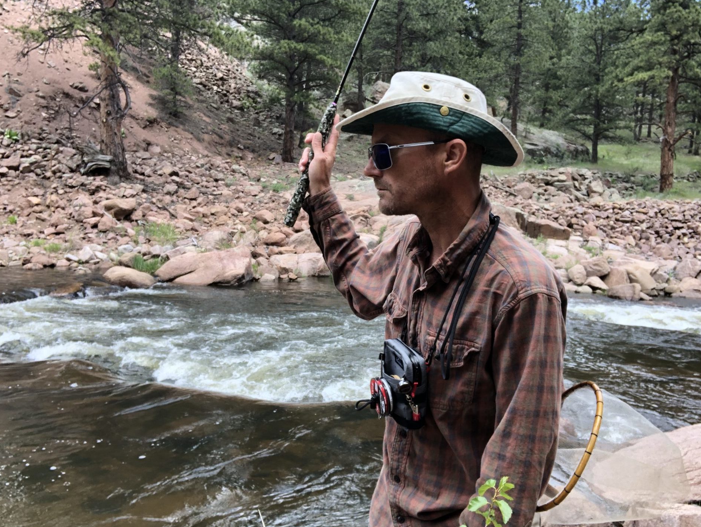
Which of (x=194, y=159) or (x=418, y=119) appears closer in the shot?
(x=418, y=119)

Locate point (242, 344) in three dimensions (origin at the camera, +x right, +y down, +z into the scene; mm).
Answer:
(-1442, 1086, 7859)

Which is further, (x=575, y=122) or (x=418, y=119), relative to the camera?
(x=575, y=122)

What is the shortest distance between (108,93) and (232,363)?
1114 cm

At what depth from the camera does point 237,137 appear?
914 inches

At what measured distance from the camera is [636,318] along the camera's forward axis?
10524 mm

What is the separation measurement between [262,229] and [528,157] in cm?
1757

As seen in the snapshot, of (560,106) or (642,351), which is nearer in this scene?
(642,351)

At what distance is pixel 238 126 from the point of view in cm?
2446

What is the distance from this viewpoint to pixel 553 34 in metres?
39.5

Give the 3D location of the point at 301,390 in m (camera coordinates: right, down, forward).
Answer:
(-0.53, 1.36, 6.29)

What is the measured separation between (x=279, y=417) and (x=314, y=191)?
386 cm

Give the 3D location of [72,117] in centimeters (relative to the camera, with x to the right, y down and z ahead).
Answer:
(-802, -420, 1703)

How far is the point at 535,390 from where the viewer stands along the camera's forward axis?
4.02 ft

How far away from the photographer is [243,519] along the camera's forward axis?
386cm

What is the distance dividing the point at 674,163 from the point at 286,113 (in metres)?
22.5

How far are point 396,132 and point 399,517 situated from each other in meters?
1.01

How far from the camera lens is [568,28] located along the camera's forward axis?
38523 mm

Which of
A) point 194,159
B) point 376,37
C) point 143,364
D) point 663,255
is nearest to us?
point 143,364

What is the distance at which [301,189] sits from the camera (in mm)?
2088

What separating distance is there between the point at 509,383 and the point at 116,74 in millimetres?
16235

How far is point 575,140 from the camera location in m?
34.7

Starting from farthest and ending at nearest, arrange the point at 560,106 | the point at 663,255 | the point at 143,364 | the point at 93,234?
the point at 560,106 > the point at 663,255 > the point at 93,234 > the point at 143,364
